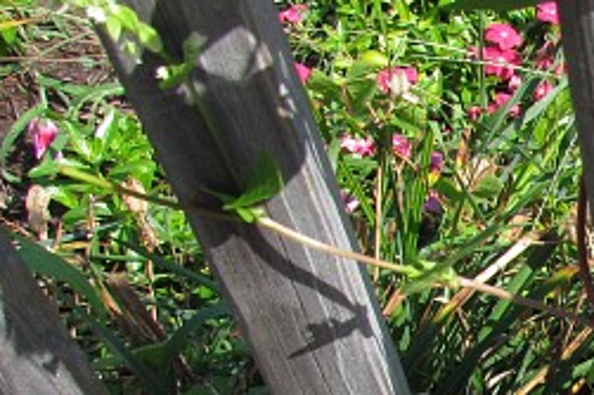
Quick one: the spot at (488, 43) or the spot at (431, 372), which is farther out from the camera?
Seen from the camera, of the spot at (431, 372) and the spot at (488, 43) the further one is the spot at (488, 43).
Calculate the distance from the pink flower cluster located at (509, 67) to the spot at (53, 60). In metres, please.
distance from the pink flower cluster located at (509, 67) to the spot at (53, 60) is roughly 0.36 m
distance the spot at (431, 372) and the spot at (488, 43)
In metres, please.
The distance separating the spot at (431, 372) and the spot at (488, 43) is roughly 0.34 m.
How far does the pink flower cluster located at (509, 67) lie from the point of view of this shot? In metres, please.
The depth of the pink flower cluster located at (509, 67) is 1.30 m.
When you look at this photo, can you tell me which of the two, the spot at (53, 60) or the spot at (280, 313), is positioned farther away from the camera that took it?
Measured from the camera, the farther of the spot at (53, 60) and the spot at (280, 313) is the spot at (53, 60).
